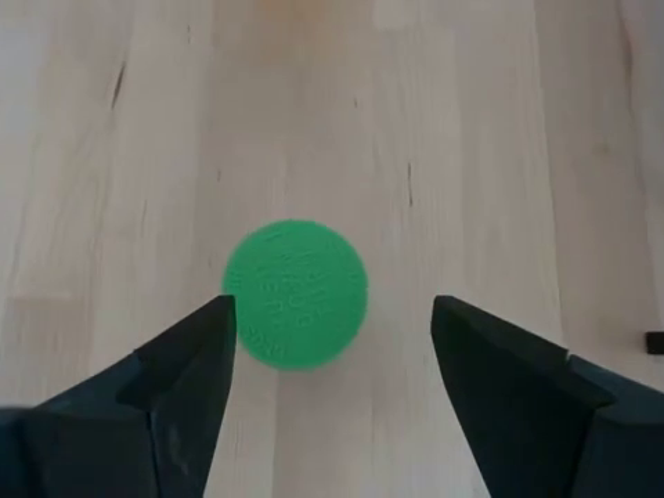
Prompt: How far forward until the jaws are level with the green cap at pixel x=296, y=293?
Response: 1.9 cm.

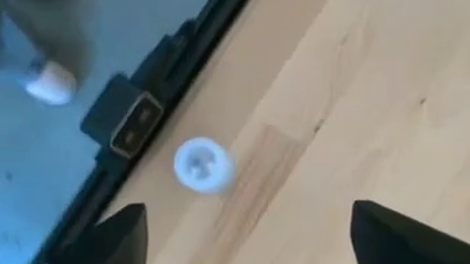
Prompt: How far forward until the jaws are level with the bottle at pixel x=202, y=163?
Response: 15.1 cm.

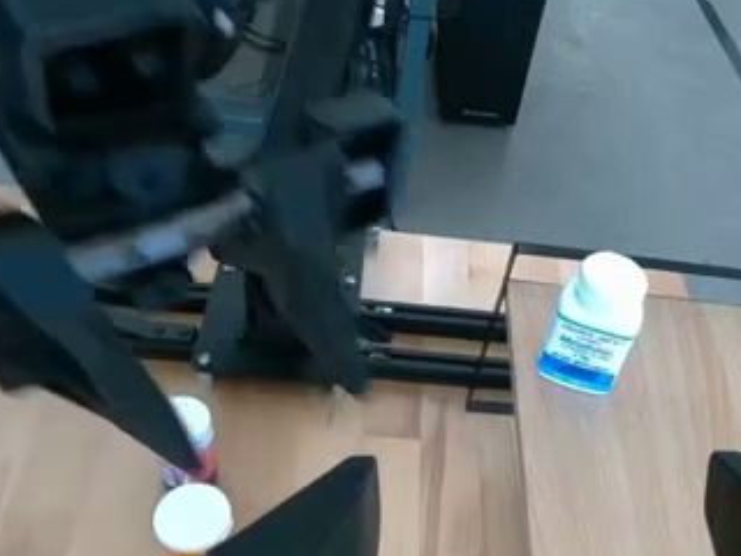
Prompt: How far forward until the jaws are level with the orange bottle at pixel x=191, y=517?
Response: 29.5 cm.

